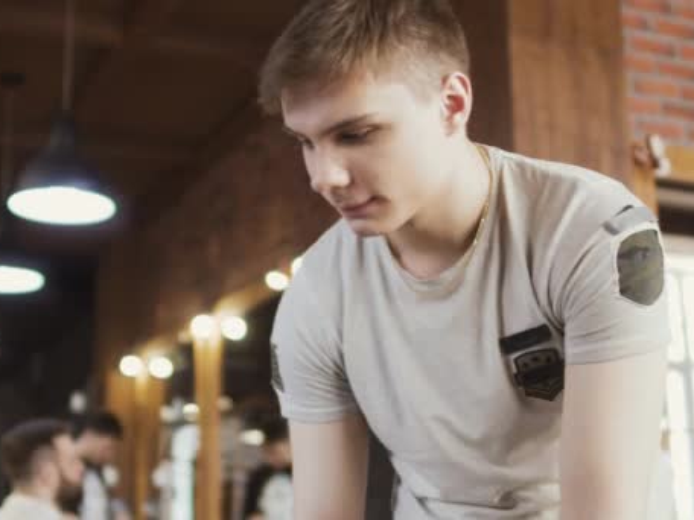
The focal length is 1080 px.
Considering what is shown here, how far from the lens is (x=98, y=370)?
847 cm

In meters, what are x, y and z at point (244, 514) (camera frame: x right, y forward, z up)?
(-0.52, 5.45, -1.29)

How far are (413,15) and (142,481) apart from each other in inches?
257

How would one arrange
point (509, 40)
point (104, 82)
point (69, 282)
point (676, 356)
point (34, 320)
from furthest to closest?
point (34, 320)
point (69, 282)
point (104, 82)
point (676, 356)
point (509, 40)

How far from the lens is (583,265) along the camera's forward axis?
1117 millimetres

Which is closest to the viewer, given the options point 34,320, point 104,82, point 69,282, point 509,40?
point 509,40

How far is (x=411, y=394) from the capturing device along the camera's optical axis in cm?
128

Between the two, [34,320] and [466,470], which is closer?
[466,470]

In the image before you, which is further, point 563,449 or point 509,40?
point 509,40

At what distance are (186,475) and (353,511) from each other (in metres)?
5.24

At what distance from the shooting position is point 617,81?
142 inches

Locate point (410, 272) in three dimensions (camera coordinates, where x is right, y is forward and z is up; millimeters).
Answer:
(75, 1276, -15)

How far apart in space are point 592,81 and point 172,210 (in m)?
4.08

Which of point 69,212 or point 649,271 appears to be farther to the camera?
point 69,212

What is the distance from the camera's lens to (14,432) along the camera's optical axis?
13.1ft

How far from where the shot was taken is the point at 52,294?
10295mm

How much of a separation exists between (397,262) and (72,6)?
3.91 metres

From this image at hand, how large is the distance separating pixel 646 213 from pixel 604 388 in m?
0.20

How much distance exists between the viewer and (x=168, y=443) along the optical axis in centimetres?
682

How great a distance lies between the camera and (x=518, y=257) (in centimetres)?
119

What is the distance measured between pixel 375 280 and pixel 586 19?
2589 millimetres

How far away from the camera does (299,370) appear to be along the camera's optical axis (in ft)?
4.57

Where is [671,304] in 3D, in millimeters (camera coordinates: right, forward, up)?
(1251, 4187, -173)
